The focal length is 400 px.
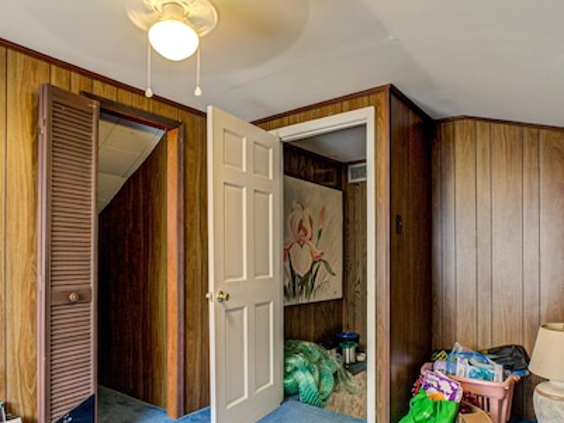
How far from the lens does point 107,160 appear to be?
3.06 metres

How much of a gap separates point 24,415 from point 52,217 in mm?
995

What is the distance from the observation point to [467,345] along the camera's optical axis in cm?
274

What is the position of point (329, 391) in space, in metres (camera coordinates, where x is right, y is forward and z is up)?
(0.38, 3.02, -1.42)

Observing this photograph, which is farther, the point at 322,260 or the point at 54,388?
the point at 322,260

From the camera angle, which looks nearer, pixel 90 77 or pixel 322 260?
pixel 90 77

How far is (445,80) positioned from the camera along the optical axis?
89.6 inches

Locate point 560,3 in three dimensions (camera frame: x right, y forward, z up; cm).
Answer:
(90, 134, 66)

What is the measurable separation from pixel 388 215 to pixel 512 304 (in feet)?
3.68

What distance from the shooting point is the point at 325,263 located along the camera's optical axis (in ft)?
13.0

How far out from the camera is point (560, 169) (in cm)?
258

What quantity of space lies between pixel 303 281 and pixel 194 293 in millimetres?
1214

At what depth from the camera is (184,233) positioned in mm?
2772

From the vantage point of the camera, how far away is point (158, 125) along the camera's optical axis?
8.95ft

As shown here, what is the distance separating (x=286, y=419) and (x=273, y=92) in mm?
2126

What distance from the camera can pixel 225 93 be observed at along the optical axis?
8.70ft

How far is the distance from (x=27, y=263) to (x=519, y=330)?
2978 millimetres

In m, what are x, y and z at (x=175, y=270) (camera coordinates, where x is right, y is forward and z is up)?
(-0.72, 2.73, -0.41)

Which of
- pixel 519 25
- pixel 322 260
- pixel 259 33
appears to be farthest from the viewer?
pixel 322 260

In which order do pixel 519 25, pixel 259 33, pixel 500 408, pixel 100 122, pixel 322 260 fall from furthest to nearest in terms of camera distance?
pixel 322 260, pixel 100 122, pixel 500 408, pixel 259 33, pixel 519 25

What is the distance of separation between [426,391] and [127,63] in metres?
2.57

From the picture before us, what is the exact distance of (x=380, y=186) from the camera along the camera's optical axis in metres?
2.45

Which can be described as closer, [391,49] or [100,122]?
[391,49]
